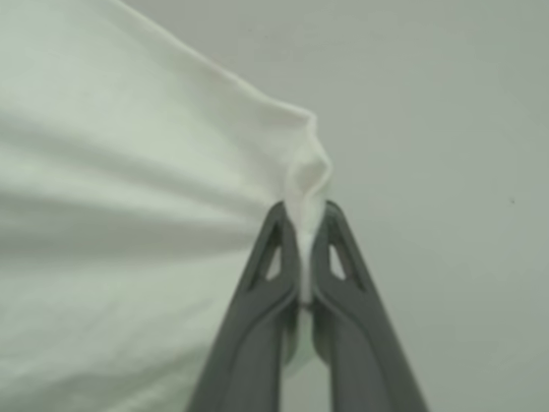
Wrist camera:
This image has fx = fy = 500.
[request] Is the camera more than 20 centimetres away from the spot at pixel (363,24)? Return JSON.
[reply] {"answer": true}
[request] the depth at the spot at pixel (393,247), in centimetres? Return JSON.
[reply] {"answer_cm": 37}
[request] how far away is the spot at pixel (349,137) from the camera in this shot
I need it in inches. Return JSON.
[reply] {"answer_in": 13}
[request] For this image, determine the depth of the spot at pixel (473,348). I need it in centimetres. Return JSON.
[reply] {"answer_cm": 41}
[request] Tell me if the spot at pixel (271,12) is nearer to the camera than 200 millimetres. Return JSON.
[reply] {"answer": false}
